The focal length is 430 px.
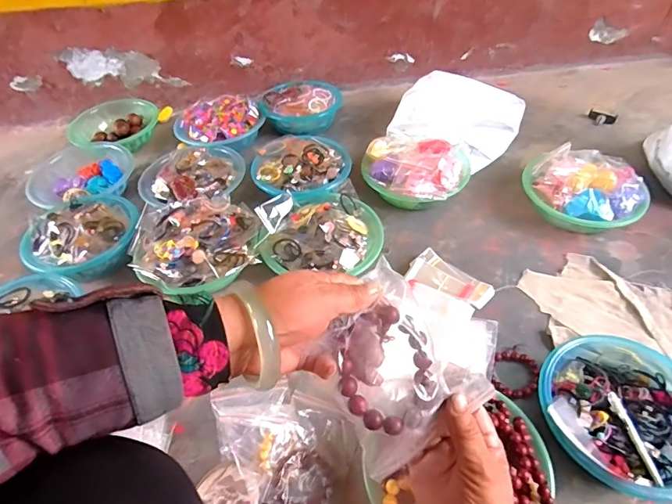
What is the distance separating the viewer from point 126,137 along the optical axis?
1212 millimetres

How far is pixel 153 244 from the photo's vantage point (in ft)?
2.766

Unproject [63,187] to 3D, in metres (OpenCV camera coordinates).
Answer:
(-0.673, -0.159, 1.074)

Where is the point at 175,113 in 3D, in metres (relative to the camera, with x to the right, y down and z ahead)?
(-0.485, -0.417, 1.312)

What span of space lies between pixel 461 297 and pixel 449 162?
308mm

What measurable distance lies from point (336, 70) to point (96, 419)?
1264 millimetres

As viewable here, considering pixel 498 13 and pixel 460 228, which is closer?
pixel 460 228

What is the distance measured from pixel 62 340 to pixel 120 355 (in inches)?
1.31

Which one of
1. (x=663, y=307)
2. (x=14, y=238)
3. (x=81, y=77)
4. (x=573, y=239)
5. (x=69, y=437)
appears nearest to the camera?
(x=69, y=437)

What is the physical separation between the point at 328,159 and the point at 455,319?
445 mm

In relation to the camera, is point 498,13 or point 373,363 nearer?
point 373,363

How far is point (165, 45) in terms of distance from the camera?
118.8cm

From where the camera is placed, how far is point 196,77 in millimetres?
1270

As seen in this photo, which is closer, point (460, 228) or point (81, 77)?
point (460, 228)

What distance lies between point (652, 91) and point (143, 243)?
147.2cm

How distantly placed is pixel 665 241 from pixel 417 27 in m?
0.852

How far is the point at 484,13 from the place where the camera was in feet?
4.111

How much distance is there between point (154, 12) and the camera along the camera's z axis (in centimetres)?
112.6

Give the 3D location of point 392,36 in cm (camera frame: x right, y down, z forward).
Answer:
(16.6, -63.1, 127.3)

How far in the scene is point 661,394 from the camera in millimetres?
645

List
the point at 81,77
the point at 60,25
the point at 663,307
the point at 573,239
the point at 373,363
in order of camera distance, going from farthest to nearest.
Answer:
the point at 81,77 > the point at 60,25 > the point at 573,239 > the point at 663,307 > the point at 373,363

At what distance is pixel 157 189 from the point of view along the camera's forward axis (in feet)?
3.258

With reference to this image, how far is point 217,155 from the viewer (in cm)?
104.7
